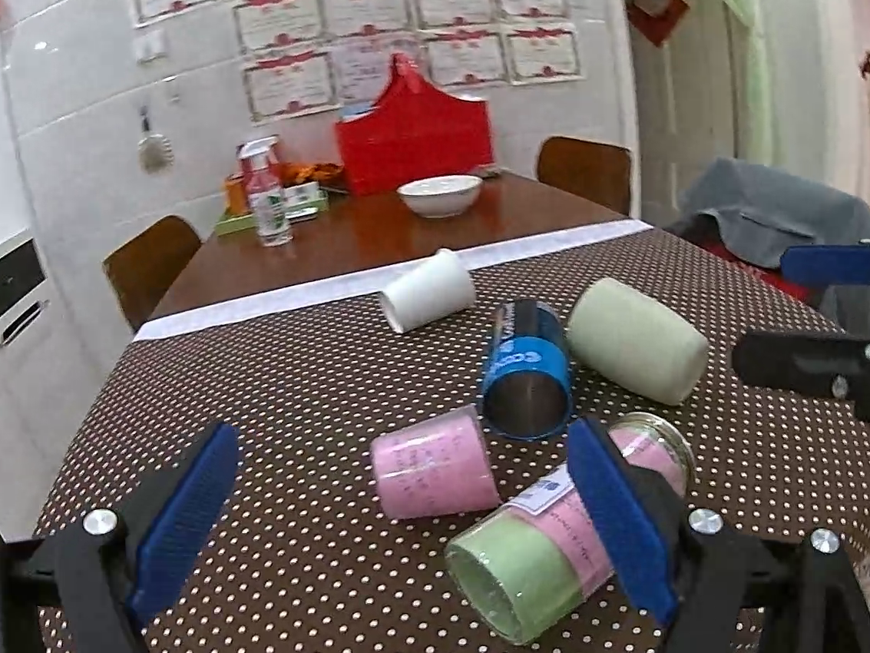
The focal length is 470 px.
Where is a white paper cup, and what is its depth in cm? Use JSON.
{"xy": [428, 290], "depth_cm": 50.0}
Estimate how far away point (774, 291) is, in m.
0.45
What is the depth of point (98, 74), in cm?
114.4
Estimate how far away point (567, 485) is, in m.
0.21
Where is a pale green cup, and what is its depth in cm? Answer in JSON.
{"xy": [638, 337], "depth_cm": 32.7}
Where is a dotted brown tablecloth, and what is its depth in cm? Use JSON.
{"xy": [281, 398], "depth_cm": 43.9}
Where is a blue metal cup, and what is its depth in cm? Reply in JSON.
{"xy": [526, 371], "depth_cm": 31.1}
